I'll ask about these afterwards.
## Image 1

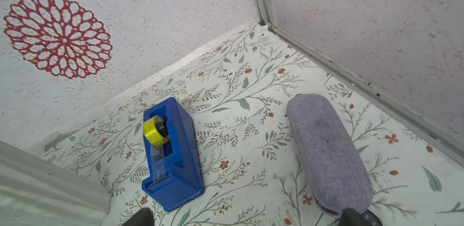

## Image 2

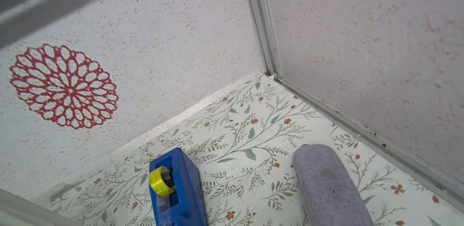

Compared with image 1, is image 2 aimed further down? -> no
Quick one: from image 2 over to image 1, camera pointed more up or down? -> down
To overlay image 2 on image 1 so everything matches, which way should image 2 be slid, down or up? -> up
